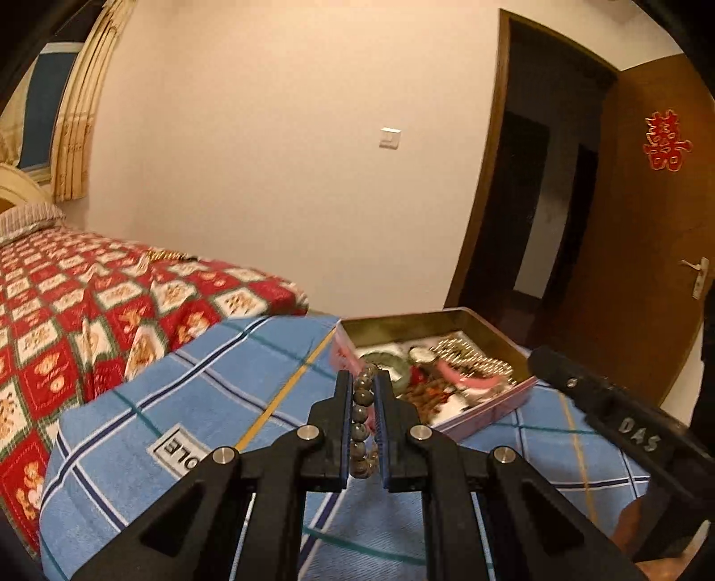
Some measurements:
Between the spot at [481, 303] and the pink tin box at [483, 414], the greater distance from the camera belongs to the spot at [481, 303].
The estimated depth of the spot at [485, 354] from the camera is 0.34 m.
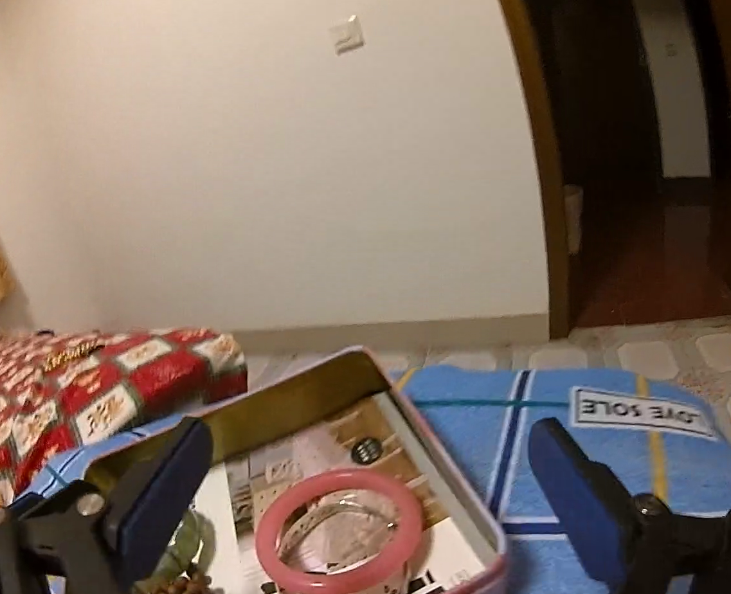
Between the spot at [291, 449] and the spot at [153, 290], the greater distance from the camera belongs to the spot at [153, 290].
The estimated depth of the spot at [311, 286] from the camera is 1.41 m.
